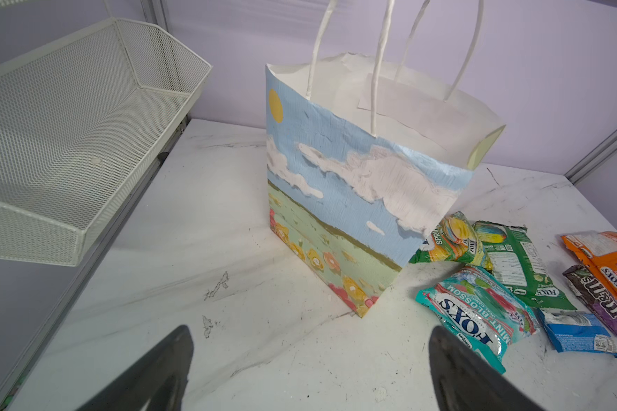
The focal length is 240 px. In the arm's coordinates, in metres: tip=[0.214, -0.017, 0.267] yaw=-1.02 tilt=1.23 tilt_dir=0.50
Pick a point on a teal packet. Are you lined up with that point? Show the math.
Teal packet: at (484, 316)
Going straight down, the gripper lands at: (277, 410)
Gap right in the picture ≈ 0.287 m
Gap up in the picture ≈ 0.096 m
Picture right, in the arm's axes = (cos(yaw), sin(yaw)) = (cos(-1.02), sin(-1.02)) = (0.523, -0.852)
Picture up, in the arm's axes = (-sin(yaw), cos(yaw)) = (0.852, 0.523)
Move = gap right · picture right + gap up · picture up = 0.287 · (0.523, -0.852) + 0.096 · (0.852, 0.523) = (0.232, -0.194) m
New position = tip + move = (0.214, -0.017) + (0.232, -0.194) = (0.446, -0.211) m
Length of the move = √(0.232² + (-0.194)²) = 0.302 m
Lined up (within 0.02 m)? 0.302 ≥ 0.02, so no
